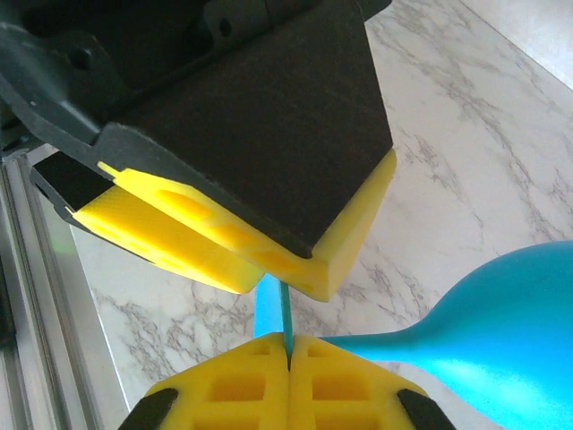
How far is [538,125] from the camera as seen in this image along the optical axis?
477 mm

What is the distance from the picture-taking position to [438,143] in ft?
1.373

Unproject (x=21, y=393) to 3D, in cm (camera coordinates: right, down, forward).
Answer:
(-16.8, 11.1, 22.1)

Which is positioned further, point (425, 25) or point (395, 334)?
point (425, 25)

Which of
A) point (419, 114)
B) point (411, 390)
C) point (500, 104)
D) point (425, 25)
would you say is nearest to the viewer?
point (411, 390)

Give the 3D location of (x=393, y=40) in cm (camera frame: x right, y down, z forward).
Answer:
(16.1, -26.6, 52.6)

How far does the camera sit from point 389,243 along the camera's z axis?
12.97 inches

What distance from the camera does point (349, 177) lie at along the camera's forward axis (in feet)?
0.225

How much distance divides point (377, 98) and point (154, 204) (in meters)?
0.051

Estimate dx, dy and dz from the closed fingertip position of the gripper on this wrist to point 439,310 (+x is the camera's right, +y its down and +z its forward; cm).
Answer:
(5.4, -0.3, 3.1)

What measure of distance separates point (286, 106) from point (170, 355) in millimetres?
233

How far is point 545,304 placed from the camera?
0.106m

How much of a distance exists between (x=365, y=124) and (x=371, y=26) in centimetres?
55.0

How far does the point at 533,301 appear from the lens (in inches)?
4.25

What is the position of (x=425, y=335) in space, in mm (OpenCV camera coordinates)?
(47, 39, 118)

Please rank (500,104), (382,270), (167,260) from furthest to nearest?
(500,104), (382,270), (167,260)

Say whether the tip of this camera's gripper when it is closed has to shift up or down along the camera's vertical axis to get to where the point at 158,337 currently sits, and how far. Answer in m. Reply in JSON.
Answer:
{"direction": "down", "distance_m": 0.049}

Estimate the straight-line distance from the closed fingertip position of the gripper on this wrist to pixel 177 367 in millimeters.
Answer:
180

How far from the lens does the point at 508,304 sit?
0.363 feet

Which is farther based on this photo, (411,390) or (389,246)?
(389,246)

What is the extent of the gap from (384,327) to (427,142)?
0.238 metres

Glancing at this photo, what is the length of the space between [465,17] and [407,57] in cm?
21.1

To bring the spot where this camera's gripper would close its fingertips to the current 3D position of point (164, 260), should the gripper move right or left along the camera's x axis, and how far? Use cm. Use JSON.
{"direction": "left", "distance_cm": 3.8}

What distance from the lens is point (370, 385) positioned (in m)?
0.067

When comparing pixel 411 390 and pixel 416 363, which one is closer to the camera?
pixel 411 390

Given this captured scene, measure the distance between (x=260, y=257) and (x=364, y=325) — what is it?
0.768 feet

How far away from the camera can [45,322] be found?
0.248 meters
